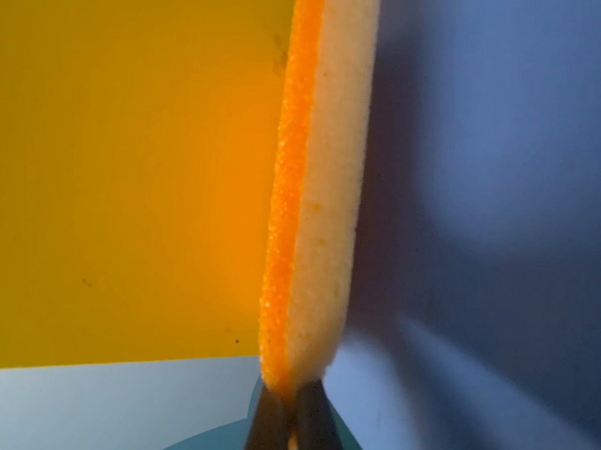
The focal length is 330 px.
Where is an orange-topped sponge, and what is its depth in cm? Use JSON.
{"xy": [325, 111], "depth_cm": 8.1}
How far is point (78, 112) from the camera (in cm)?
12.3
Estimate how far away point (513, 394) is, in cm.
6.3
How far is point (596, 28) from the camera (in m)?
0.06
